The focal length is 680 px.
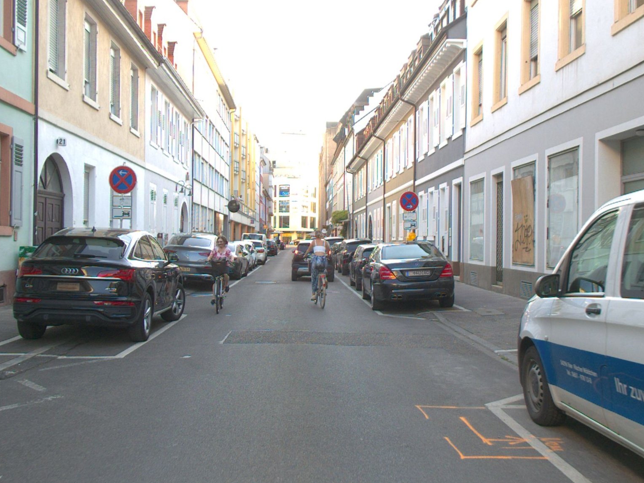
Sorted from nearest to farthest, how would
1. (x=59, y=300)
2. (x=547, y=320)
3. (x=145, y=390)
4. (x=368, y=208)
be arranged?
(x=547, y=320) → (x=145, y=390) → (x=59, y=300) → (x=368, y=208)

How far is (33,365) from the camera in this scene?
8240mm

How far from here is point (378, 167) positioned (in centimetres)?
4748

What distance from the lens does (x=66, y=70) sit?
17154 millimetres

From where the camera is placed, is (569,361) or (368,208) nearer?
(569,361)

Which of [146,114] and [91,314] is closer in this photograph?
[91,314]

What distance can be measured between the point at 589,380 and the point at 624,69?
28.5ft

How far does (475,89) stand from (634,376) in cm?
1906

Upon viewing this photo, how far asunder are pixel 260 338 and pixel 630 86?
294 inches

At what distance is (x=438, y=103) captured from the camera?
27.0 meters

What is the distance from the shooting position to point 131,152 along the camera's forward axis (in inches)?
941

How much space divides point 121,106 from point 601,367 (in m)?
20.6

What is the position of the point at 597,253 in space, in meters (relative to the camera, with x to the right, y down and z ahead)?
(2.01, 0.08, 4.96)

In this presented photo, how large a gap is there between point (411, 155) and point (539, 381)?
29.4m

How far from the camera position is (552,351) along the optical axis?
5571mm

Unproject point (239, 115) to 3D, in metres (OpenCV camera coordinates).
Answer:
(-8.89, -12.91, 72.60)

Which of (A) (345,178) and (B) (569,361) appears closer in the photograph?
(B) (569,361)

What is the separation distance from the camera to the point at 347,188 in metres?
74.5

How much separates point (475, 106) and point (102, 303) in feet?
51.9

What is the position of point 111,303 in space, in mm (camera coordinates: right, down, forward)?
(-2940, 830, 9487)

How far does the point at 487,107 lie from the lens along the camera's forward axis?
807 inches

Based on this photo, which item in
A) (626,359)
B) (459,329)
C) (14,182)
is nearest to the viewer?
(626,359)

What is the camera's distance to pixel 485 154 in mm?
20478
